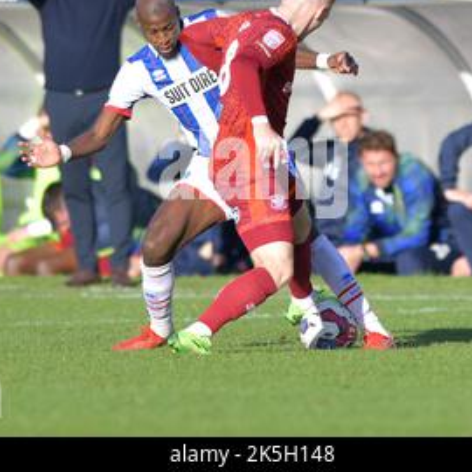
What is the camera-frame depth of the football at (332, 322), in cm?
1154.7
